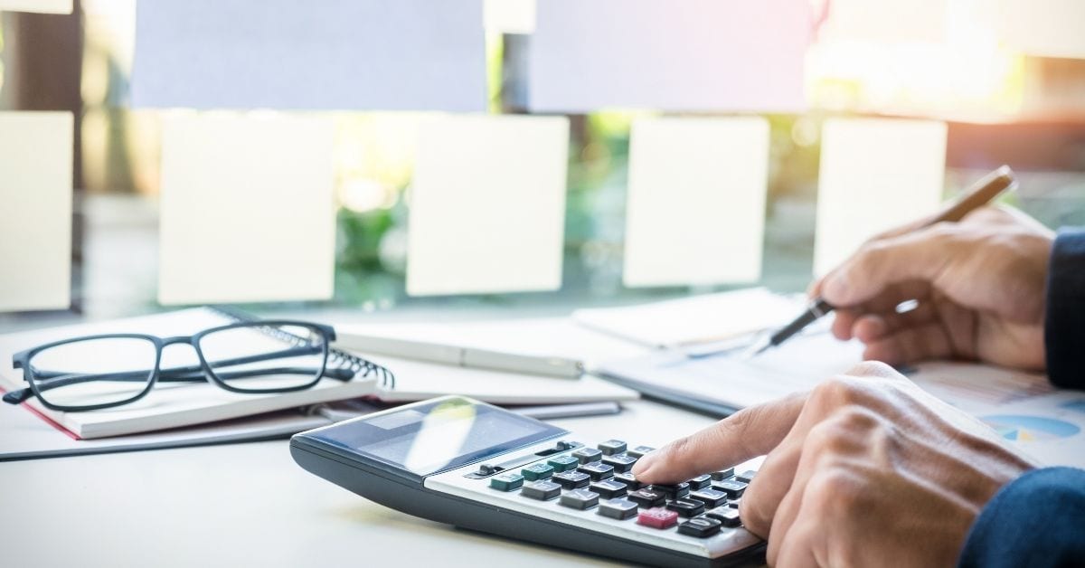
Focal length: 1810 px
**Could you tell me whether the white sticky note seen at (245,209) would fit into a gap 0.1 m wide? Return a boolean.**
True

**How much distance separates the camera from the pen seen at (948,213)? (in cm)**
Approx. 75.3 cm

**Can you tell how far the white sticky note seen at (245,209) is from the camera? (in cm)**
Approx. 76.1 cm

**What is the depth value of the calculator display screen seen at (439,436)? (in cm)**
Approx. 56.7 cm

